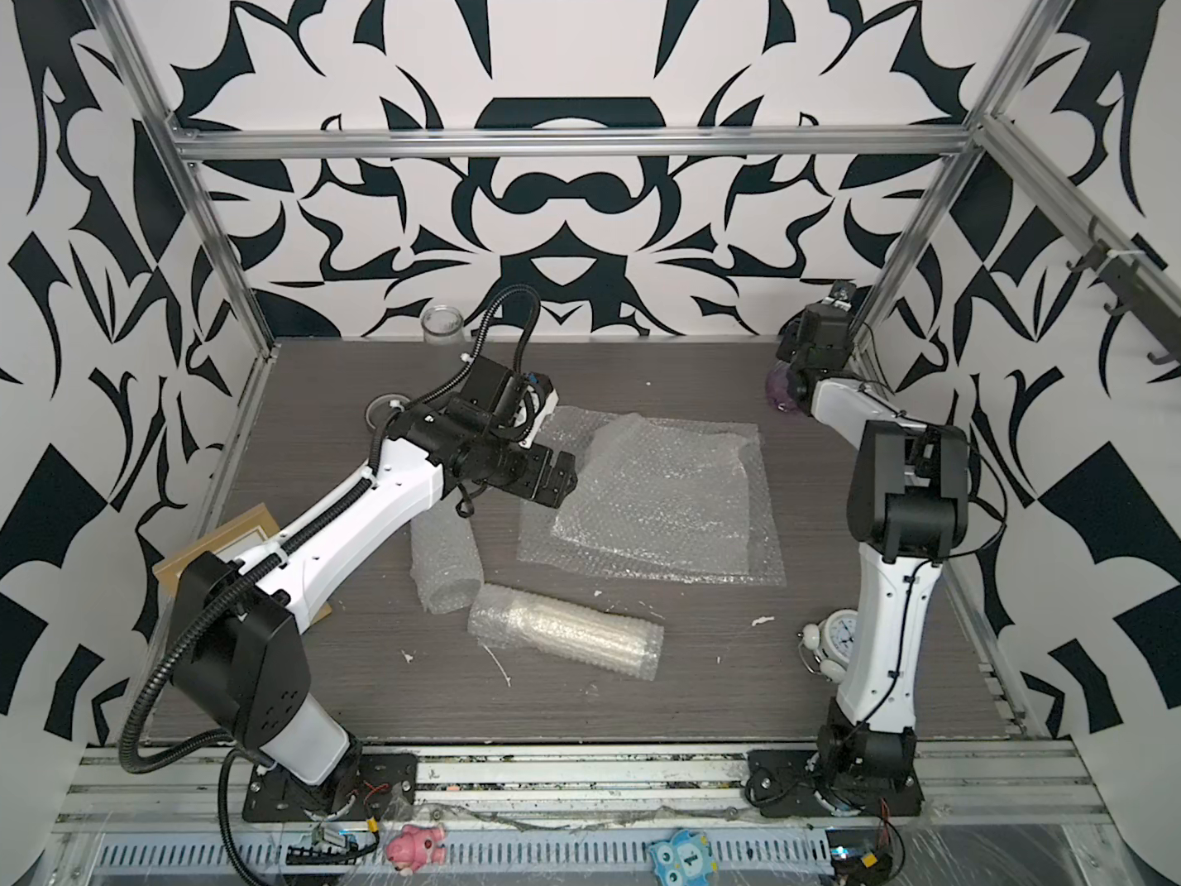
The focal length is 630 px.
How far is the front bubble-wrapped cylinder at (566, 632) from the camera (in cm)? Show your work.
Real size ≈ 8.0 cm
Opposite edges: (560, 663), (573, 602)
Size in the image = √((573 − 560)² + (663 − 602)²) = 62 px
Distance from the camera = focal length × real size / size in the image = 630 × 8.0 / 62 = 81.3 cm
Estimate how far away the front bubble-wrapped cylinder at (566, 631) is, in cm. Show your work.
Real size ≈ 25.7 cm
Opposite edges: (468, 610), (663, 652)
Size in the image = √((663 − 468)² + (652 − 610)²) = 199 px
Distance from the camera = focal length × real size / size in the image = 630 × 25.7 / 199 = 81.4 cm
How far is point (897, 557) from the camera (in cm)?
62.7
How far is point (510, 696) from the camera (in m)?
0.829
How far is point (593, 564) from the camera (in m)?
0.931
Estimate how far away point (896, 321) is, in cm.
116.5
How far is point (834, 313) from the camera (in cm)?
84.3
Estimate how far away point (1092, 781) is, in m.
0.768
